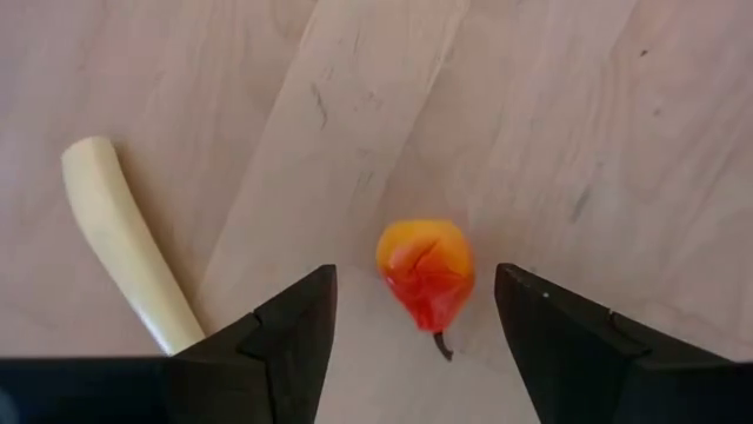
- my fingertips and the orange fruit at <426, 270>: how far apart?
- Something like 0.4 centimeters.
